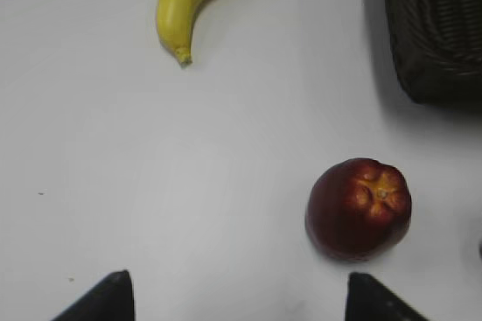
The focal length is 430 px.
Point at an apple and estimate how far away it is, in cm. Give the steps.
Pixel: (358, 214)
Edges: (308, 199), (410, 220)
Span in pixels = sqrt((410 - 308)**2 + (220 - 199)**2) = 104 px
True span ~ 7.5 cm
Depth = focal length * true span / span in pixels = 430 * 7.5 / 104 = 31.0 cm
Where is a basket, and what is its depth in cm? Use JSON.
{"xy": [424, 24], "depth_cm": 29.1}
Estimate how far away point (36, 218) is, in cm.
35.1
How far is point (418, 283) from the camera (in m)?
0.34
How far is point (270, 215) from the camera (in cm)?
35.5
